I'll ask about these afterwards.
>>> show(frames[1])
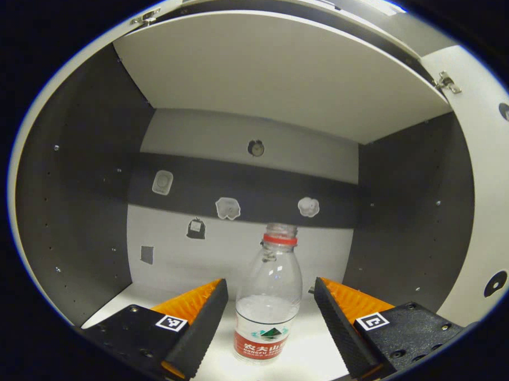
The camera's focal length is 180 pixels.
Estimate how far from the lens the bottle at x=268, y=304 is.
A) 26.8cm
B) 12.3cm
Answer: B)
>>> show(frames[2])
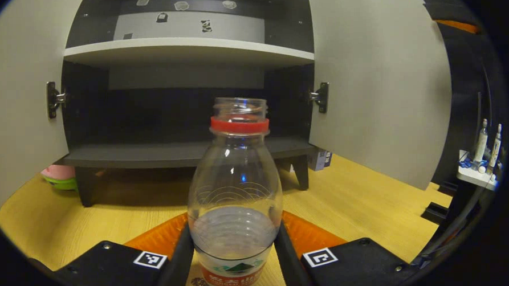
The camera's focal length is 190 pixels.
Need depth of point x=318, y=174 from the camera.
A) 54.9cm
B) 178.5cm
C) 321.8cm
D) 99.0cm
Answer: A)
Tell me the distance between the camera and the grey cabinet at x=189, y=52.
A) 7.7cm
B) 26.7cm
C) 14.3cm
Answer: B)
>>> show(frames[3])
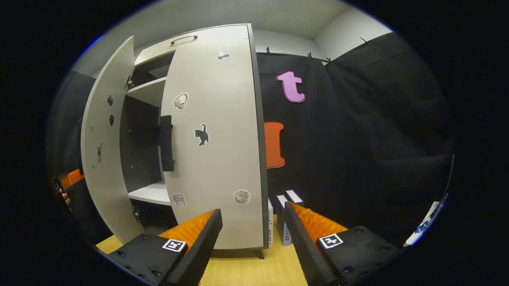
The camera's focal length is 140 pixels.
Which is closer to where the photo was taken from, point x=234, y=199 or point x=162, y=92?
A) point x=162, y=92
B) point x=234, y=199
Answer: B)
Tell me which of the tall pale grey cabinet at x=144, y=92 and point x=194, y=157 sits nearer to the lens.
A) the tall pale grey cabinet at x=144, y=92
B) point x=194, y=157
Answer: B)
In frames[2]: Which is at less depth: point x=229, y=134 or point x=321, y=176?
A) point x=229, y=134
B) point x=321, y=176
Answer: A)
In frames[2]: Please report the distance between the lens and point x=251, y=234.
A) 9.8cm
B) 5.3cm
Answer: A)
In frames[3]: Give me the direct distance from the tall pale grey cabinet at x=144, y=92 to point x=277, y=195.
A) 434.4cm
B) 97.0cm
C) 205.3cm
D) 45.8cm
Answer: B)
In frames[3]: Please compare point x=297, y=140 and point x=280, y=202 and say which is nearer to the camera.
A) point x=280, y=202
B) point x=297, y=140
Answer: A)
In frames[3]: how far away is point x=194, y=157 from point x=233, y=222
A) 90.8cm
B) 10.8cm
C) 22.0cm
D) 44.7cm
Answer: C)
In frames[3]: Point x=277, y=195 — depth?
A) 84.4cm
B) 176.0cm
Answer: A)
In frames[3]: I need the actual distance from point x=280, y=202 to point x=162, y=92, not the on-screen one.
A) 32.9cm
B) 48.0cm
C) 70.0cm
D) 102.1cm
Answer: C)
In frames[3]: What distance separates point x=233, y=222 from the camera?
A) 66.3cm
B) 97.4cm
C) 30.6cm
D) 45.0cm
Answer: C)
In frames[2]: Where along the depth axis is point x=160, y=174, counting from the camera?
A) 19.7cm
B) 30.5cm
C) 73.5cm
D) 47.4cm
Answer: D)
